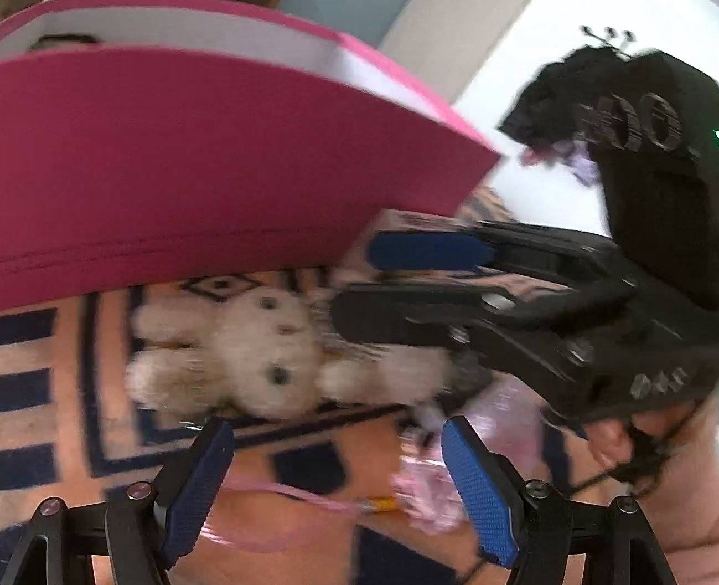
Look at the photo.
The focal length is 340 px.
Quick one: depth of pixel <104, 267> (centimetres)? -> 9.9
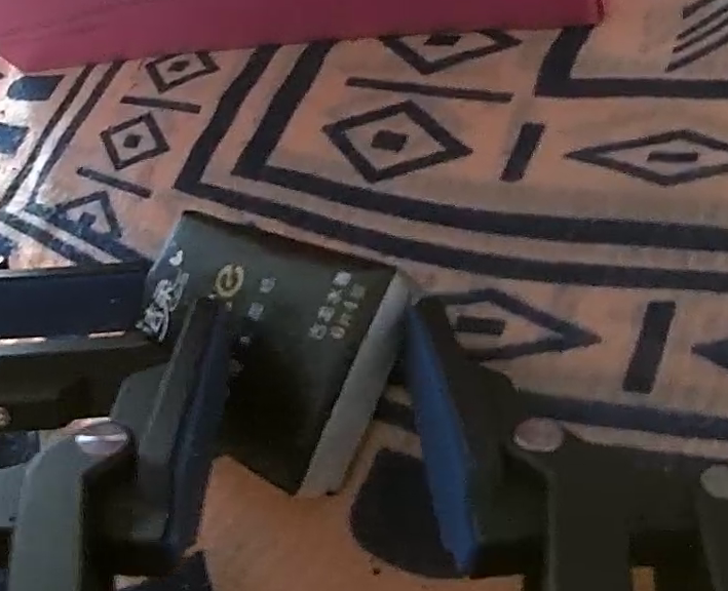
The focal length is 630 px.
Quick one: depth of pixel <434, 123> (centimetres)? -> 15.0
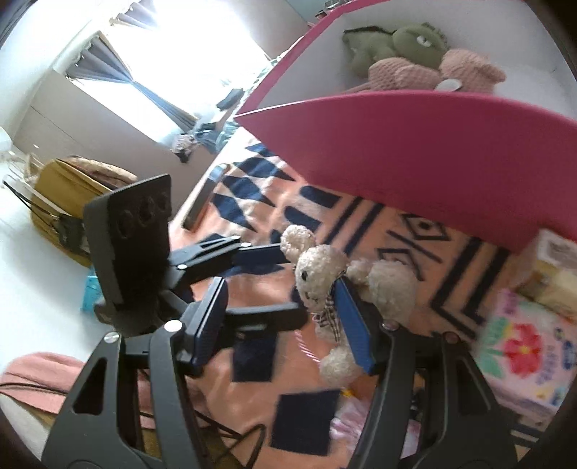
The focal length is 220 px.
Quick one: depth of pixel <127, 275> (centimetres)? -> 11.4
